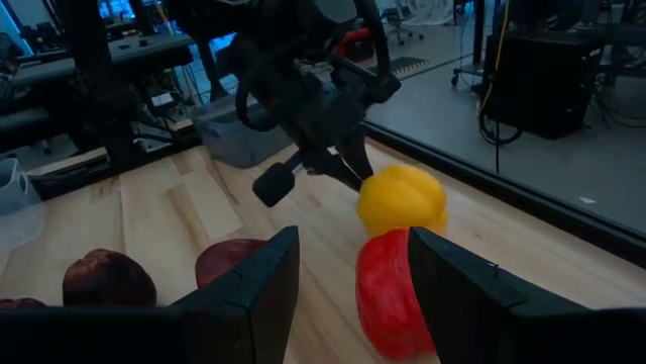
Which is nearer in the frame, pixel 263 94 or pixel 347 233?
pixel 263 94

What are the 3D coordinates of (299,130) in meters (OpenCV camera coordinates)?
(-0.025, -0.050, 0.307)

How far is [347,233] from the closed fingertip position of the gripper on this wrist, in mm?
260

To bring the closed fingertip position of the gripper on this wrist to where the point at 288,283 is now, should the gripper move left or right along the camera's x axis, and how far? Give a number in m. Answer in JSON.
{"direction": "left", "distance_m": 0.020}

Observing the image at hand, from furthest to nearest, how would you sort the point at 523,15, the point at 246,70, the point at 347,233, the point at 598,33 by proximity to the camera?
the point at 523,15 > the point at 598,33 > the point at 347,233 > the point at 246,70

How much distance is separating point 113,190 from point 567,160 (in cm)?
210.6

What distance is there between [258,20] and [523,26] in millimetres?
2579

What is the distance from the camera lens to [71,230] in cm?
45.5

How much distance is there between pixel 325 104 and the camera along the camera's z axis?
27.4 cm

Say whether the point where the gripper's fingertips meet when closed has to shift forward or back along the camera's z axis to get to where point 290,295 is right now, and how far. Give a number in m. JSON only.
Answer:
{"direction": "back", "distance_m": 0.021}

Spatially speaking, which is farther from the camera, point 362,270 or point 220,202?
point 220,202

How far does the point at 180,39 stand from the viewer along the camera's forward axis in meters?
0.921

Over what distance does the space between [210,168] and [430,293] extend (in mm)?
517

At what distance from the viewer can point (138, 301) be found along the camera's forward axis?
28.9cm

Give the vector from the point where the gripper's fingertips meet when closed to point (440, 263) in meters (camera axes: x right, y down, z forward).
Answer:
(0.018, 0.001, -0.027)

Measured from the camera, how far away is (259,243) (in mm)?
301

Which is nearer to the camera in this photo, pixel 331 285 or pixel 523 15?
pixel 331 285

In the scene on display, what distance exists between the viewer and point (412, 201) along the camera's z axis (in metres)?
0.274

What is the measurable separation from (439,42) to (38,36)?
4585mm

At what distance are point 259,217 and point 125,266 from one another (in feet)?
0.525

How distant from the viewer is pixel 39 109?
0.792 m

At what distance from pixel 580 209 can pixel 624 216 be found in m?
1.487

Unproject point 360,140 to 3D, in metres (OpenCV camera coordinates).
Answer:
(0.036, -0.046, 0.338)

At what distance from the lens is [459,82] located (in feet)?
10.144

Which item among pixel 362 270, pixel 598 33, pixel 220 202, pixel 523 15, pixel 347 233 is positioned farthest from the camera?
pixel 523 15

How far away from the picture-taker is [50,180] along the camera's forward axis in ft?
1.794

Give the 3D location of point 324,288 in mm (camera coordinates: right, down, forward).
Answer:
(-1, 97, 308)
